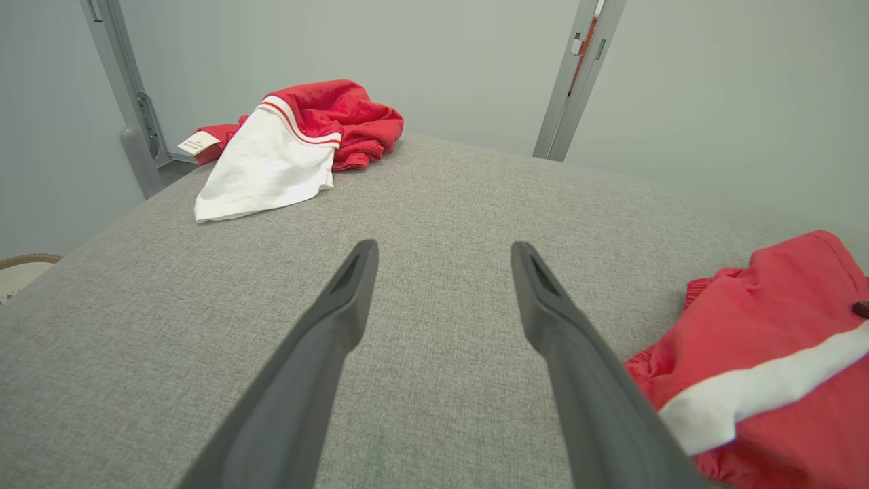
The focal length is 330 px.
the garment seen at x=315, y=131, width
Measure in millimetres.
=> ~98 mm
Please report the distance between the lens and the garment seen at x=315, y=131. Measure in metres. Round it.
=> ~0.33 m
